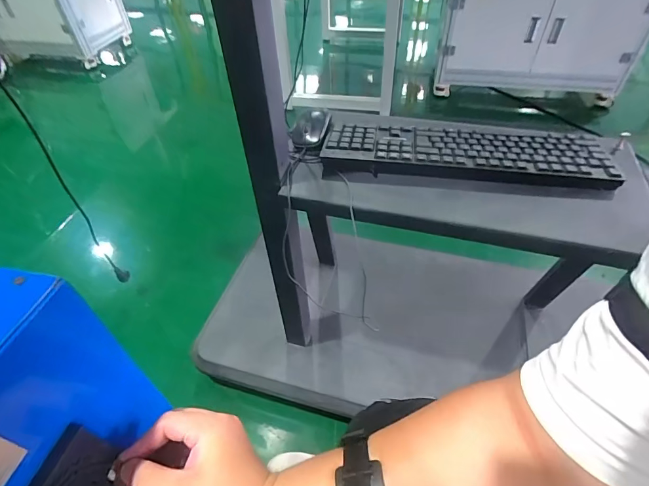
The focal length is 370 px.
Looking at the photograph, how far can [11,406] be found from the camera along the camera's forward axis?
0.990ft

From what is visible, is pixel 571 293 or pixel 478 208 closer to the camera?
pixel 478 208

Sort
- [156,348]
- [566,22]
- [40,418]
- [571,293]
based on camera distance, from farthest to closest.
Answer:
[566,22]
[156,348]
[571,293]
[40,418]

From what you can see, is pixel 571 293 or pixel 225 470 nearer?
pixel 225 470

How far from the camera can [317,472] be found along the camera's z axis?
0.951ft

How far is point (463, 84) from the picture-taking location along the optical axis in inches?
79.67

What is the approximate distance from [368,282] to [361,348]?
0.637ft

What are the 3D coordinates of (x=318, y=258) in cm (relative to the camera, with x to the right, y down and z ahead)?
(-1.8, 4.4, 107.2)

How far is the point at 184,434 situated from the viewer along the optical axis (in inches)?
11.90

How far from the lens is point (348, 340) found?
0.941m

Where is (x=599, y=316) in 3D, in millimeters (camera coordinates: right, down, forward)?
(179, 48, 243)

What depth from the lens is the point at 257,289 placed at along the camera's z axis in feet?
3.484

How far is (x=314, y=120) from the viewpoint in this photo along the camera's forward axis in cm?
66.2

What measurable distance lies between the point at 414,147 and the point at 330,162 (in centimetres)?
13.6

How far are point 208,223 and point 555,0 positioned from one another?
5.836ft

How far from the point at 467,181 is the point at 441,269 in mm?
517

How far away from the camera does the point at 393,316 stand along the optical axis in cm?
98.2

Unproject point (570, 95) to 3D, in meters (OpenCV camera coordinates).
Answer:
(1.274, -0.762, 1.933)

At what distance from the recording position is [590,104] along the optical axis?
1.930m

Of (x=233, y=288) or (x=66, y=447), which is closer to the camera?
(x=66, y=447)

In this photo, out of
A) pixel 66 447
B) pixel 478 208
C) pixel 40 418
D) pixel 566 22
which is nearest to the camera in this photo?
pixel 66 447

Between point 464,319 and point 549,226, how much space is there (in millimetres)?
505

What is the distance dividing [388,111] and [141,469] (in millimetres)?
1920
